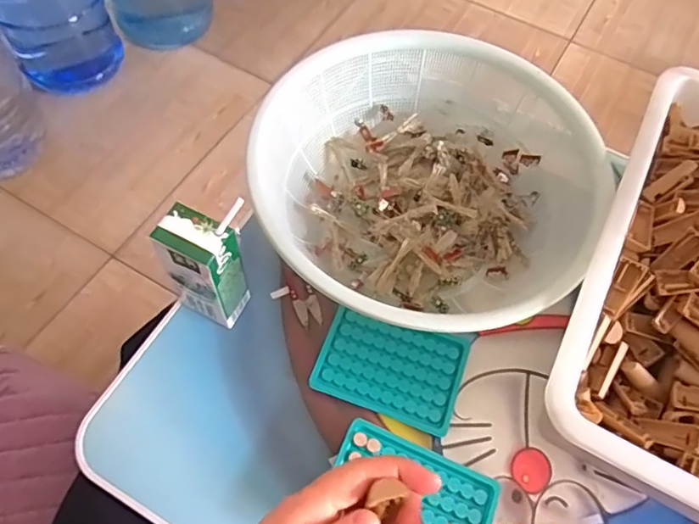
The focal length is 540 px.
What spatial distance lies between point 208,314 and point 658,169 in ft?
1.465

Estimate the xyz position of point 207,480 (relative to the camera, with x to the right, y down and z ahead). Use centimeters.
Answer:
(-12.0, 18.4, 45.7)

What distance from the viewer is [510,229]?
0.574 metres

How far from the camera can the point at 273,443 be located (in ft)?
1.563

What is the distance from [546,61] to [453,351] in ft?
4.022

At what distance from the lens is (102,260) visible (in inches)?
43.83

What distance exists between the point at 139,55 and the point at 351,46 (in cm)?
107.7

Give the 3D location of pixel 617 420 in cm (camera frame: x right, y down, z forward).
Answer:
(21.4, 12.7, 43.3)

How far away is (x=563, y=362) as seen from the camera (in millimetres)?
404

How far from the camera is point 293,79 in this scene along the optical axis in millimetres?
530

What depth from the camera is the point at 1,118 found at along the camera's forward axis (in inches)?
41.80

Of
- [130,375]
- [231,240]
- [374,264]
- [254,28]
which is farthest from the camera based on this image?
[254,28]

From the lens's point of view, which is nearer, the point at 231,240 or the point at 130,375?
the point at 231,240

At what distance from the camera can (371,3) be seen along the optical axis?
5.143 feet

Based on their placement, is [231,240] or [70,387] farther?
[70,387]

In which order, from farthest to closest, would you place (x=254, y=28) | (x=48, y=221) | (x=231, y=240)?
(x=254, y=28)
(x=48, y=221)
(x=231, y=240)

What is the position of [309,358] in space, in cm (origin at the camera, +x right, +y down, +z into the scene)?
(-3.8, 9.0, 50.7)

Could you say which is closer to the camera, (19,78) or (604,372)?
(604,372)

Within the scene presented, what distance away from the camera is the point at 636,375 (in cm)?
44.9

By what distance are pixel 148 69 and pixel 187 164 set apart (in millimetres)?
332

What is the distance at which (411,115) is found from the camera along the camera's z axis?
61.1cm

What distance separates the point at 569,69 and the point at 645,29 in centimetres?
33.1

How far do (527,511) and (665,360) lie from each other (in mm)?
176
